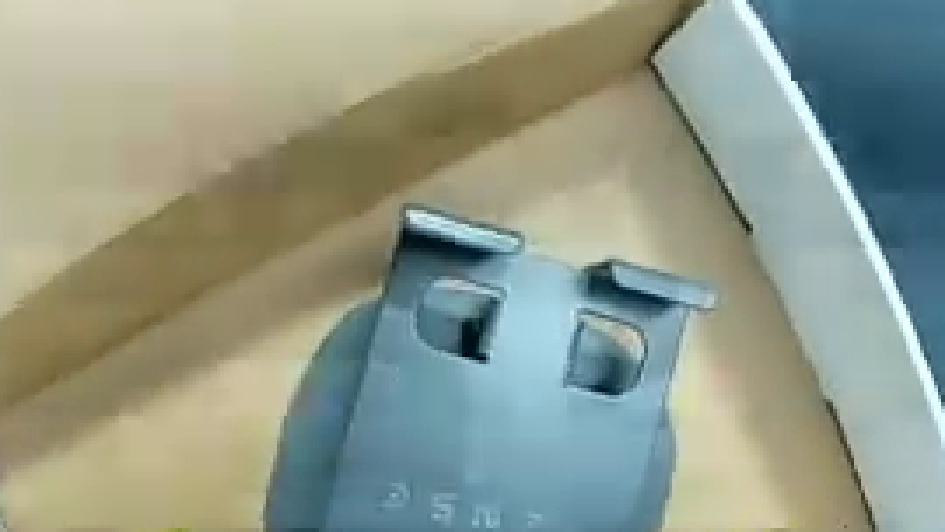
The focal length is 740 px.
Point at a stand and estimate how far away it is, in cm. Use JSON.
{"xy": [467, 467], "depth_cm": 12.9}
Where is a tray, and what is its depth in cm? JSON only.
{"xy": [789, 250], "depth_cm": 14.4}
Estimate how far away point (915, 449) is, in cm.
13.1
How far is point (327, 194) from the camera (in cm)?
13.5
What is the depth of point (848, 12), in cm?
16.6
